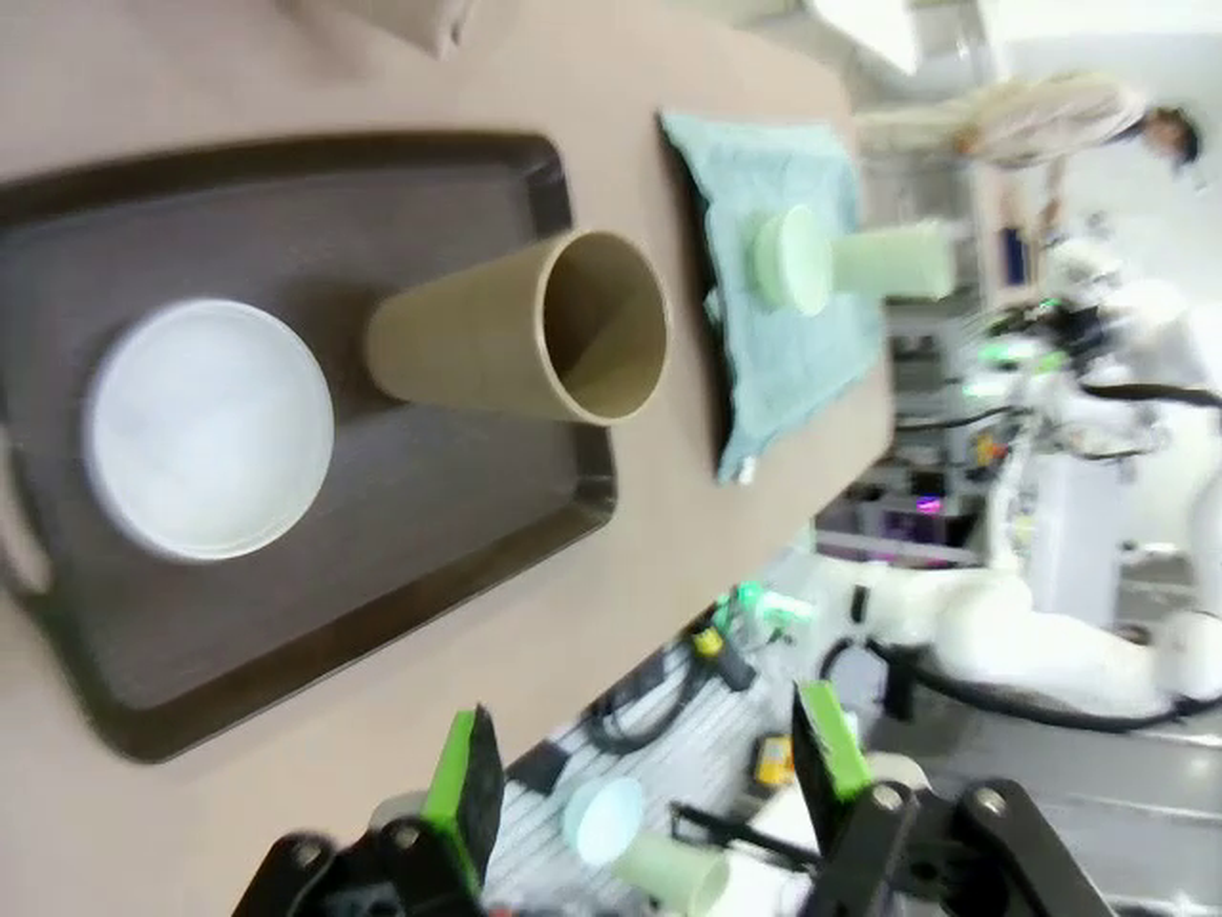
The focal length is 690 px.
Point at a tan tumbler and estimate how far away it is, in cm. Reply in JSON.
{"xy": [514, 350], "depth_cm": 29.0}
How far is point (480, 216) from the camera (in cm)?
47.3
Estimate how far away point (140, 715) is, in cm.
29.8
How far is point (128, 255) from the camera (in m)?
0.28
